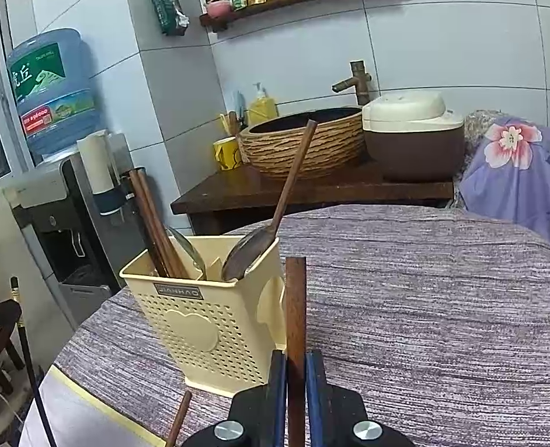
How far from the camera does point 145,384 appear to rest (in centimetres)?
38.4

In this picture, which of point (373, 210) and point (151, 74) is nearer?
point (373, 210)

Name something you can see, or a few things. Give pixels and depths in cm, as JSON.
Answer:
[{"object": "brown wooden chopstick", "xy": [296, 419], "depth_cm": 11.2}]

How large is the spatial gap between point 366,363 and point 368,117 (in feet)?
1.915

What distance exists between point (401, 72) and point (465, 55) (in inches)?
8.99

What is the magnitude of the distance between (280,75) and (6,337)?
117.1 cm

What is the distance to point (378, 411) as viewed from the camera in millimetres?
282

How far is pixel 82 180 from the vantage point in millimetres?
932

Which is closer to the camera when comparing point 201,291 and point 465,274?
point 201,291

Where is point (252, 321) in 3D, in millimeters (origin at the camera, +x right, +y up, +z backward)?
(-17, -74, -266)

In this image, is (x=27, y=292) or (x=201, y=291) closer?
(x=201, y=291)

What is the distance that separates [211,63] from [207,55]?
0.037 m

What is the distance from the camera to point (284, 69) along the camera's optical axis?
1224mm

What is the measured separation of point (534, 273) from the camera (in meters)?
0.375

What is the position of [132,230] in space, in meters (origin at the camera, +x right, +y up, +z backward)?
(-0.469, -0.013, -1.123)

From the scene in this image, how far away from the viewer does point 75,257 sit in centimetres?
107.7

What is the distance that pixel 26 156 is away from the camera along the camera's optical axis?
1.085 metres

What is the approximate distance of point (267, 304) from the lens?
282 millimetres
